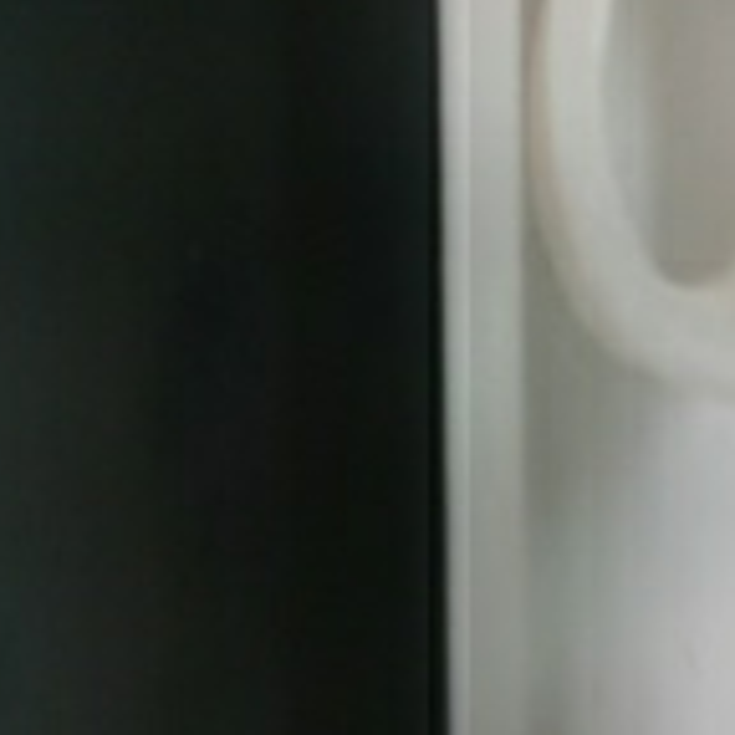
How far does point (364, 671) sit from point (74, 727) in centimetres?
3.8

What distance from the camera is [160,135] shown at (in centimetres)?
10.5

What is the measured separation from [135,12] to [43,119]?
0.047ft

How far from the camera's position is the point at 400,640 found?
0.107 metres

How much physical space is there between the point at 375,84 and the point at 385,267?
0.52 inches

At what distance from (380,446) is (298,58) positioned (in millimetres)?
30

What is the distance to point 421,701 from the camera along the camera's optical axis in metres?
0.107

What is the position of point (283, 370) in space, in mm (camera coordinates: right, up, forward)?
(-11, 0, 106)

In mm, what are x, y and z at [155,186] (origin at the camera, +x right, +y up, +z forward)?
(-27, 13, 106)

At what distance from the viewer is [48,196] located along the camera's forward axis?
10.8cm

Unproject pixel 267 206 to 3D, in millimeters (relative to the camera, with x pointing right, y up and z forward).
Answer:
(-13, 12, 105)

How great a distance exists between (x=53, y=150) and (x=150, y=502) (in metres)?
0.028

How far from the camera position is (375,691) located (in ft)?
0.353

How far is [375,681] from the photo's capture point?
0.107 meters

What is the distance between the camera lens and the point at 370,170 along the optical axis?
105 mm

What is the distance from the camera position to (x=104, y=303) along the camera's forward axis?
10.7cm

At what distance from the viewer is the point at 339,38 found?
10.4 centimetres
